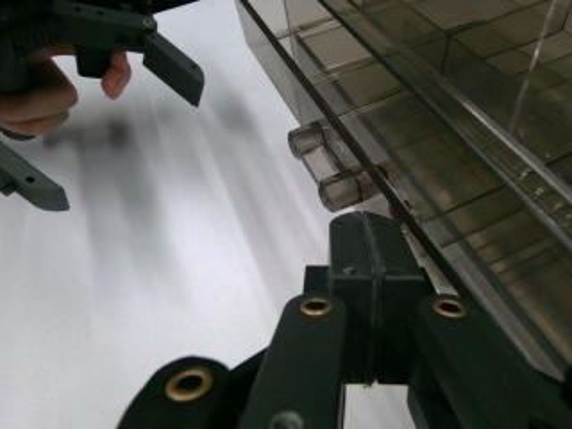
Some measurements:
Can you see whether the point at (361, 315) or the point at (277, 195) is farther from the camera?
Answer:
point at (277, 195)
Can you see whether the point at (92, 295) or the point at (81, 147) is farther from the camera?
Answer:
point at (81, 147)
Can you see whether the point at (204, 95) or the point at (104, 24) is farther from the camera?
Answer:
point at (204, 95)
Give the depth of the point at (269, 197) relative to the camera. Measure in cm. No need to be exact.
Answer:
24
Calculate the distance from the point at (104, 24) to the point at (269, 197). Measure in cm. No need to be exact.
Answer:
13
